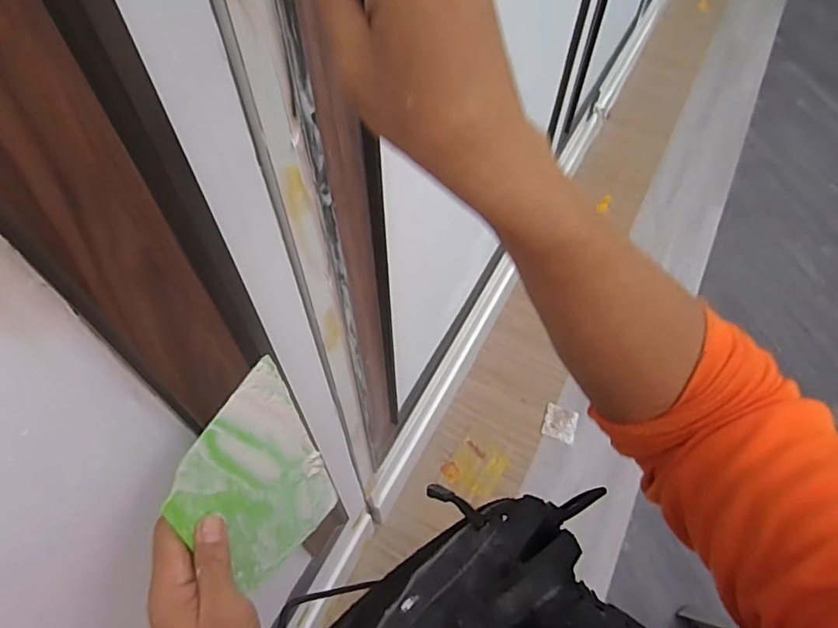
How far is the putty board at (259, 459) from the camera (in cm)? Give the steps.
Endpoints: (296, 408), (185, 547)
Real size ≈ 14.3 cm
Size in pixels = √((296 - 185)² + (547 - 408)²) = 178 px
Focal length ≈ 520 px
Distance = focal length · real size / size in pixels = 520 · 14.3 / 178 = 41.8 cm
